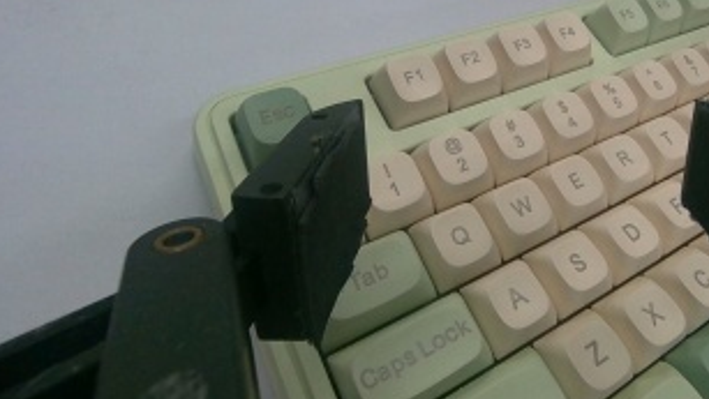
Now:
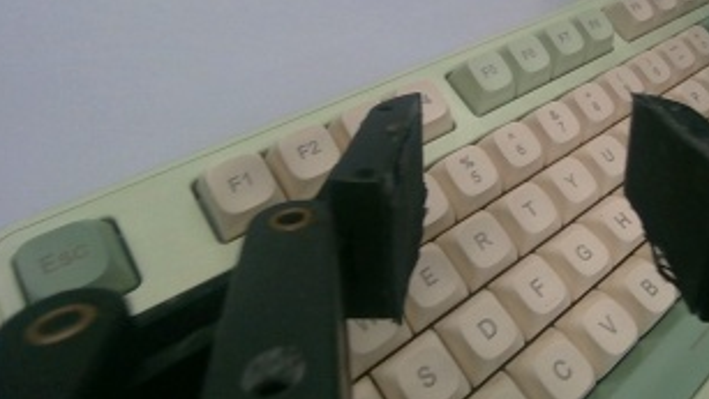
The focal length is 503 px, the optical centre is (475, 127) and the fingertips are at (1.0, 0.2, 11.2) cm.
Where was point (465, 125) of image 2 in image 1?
[600, 62]
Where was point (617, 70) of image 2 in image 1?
out of view
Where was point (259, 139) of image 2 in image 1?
[431, 47]
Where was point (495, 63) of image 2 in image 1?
[632, 8]
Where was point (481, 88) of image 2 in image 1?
[620, 29]
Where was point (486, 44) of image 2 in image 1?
out of view
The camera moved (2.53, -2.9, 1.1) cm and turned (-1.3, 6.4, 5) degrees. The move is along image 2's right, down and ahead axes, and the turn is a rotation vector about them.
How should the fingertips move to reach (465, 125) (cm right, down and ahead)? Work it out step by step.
Match in image 1: (600, 62)
Lens distortion: small
Corrected for the turn = (600, 62) rotated by (1.3, -6.4, -5) degrees = (536, 44)
Disparity in y = 44 - 125 = -81 px
Pixels from centre = 44 - 127 = -83 px
Depth = (focal length * move down - pixels from centre * move ahead) / disparity = (503 * (-2.9) - (-83) * 1.1) / (-81) = (-1458.7 - (-91.3)) / (-81) = -1367.4 / (-81) = 16.9 cm
Right of the camera = (x - centre x) * depth / focal length = (465 - 475) * 16.9 / 503 = -0.3 cm
Down from the camera = (y - centre y) * depth / focal length = (125 - 127) * 16.9 / 503 = -0.1 cm
From the fingertips = (right, down, depth) - fingertips = (-0.3, -0.1, 16.9) - (1.0, 0.2, 11.2) = (-1.3, -0.3, 5.7) cm
Is that point where the fingertips would close? no
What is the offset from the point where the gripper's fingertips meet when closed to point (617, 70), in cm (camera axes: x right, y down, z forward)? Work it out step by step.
Match in image 1: out of view, so can't triangulate
Depth by eye ≈ 19.1 cm
Right of the camera = (x - centre x) * depth / focal length = (617 - 475) * 19.1 / 503 = 5.4 cm
Down from the camera = (y - centre y) * depth / focal length = (70 - 127) * 19.1 / 503 = -2.2 cm
From the fingertips = (right, down, depth) - fingertips = (5.4, -2.2, 19.1) - (1.0, 0.2, 11.2) = (4.4, -2.4, 7.9) cm
Is that point where the fingertips would close? no
